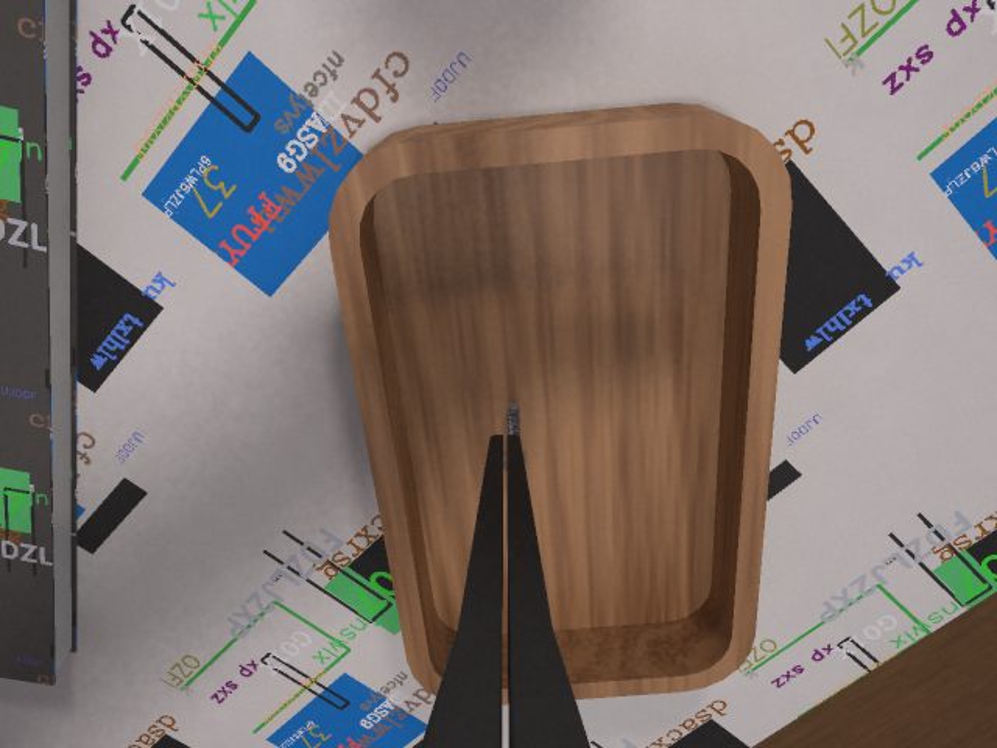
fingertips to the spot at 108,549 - 17 centimeters
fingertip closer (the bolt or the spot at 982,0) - the bolt
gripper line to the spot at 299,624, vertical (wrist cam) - down by 11 centimeters
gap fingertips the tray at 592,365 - 6 centimeters
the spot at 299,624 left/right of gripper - left
